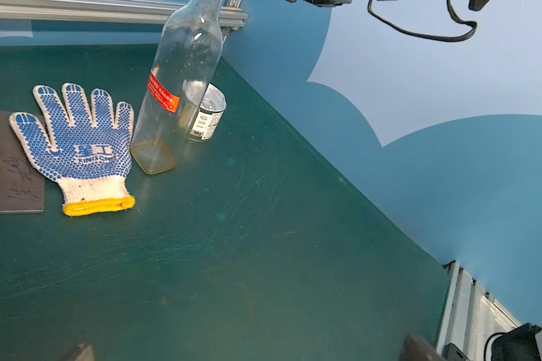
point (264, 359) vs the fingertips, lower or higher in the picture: Lower
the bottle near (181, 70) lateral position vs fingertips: 7 centimeters left
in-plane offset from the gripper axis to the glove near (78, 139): 21 centimeters left, then 7 centimeters down
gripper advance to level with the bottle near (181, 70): 28 centimeters
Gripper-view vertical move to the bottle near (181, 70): Up
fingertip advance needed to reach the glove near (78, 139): 30 centimeters
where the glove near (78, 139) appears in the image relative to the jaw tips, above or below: Above
